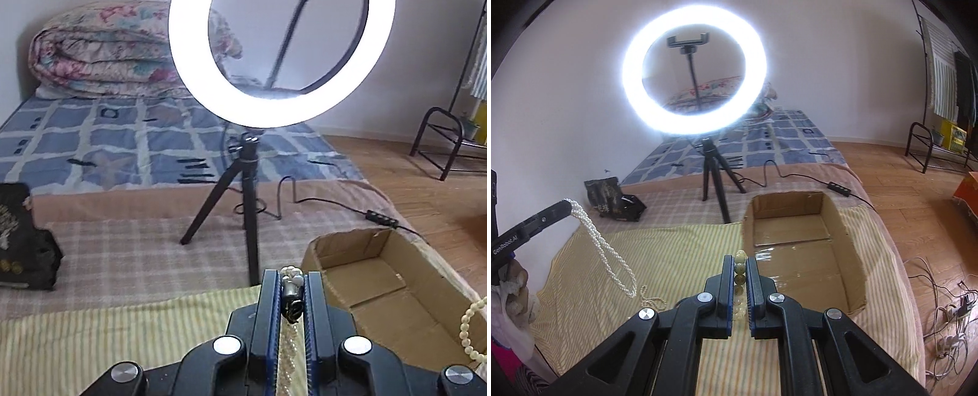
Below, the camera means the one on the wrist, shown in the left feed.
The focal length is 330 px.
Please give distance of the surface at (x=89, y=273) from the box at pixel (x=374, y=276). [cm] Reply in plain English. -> Straight-line distance, the surface at (x=89, y=273) to the box at pixel (x=374, y=276): 41.8 cm.
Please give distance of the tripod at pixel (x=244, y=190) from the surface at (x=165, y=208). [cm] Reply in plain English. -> Straight-line distance, the tripod at pixel (x=244, y=190) to the surface at (x=165, y=208): 19.6 cm.
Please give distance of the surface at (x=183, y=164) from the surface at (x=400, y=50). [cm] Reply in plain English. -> Straight-line distance, the surface at (x=183, y=164) to the surface at (x=400, y=50): 170.4 cm.
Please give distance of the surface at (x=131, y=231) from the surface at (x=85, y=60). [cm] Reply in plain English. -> Straight-line distance, the surface at (x=131, y=231) to the surface at (x=85, y=60): 74.8 cm.
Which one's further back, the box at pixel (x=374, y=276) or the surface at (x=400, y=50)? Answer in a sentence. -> Of the box at pixel (x=374, y=276) and the surface at (x=400, y=50), the camera is farther from the surface at (x=400, y=50).
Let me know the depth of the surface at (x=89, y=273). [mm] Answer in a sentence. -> Relative to the camera, the surface at (x=89, y=273) sits at a depth of 407 mm.
